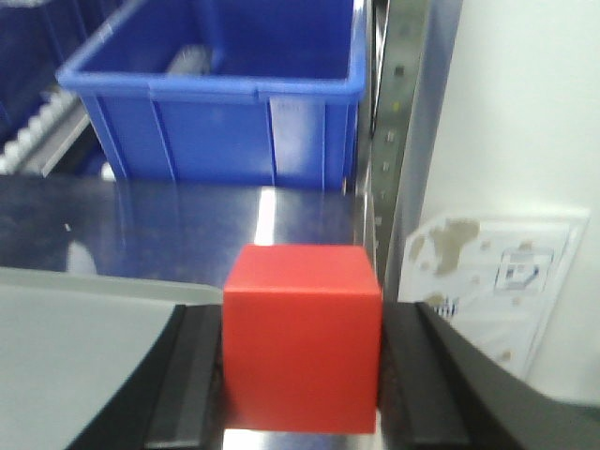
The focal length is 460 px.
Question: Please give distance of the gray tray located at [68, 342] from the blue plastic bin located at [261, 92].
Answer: 30.2 centimetres.

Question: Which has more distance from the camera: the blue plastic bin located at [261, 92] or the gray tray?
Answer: The blue plastic bin.

